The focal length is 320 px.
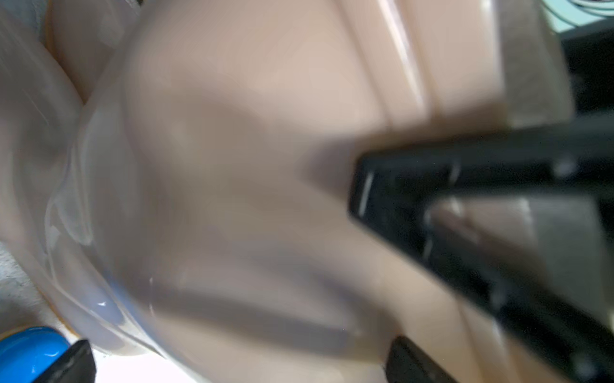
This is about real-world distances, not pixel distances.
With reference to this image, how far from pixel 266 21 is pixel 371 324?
85mm

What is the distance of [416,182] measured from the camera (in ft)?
0.23

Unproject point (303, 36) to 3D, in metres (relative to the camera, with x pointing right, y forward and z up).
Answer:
(-0.001, 0.064, 0.030)

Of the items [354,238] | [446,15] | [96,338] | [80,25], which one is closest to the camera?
[446,15]

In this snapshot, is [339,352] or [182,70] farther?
[339,352]

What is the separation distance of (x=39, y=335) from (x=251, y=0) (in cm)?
22.0

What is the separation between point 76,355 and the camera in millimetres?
77

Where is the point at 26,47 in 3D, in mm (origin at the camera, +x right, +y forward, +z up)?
(-198, 187, 95)

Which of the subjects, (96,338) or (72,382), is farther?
(96,338)

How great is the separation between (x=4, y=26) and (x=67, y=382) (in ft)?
0.78

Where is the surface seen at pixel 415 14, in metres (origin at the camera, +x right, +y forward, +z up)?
(0.019, 0.062, 0.030)

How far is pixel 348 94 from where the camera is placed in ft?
0.23

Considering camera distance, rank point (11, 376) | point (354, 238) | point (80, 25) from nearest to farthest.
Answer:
point (354, 238)
point (11, 376)
point (80, 25)

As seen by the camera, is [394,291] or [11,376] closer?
[394,291]

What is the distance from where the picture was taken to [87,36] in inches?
9.02

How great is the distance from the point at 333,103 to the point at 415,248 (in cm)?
3.5

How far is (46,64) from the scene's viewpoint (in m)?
0.20

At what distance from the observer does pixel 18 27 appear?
0.19 metres

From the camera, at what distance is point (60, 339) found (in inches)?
7.14

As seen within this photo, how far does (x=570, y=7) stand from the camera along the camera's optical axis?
43.5 centimetres

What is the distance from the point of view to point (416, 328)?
0.10m

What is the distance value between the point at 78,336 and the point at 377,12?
0.26m
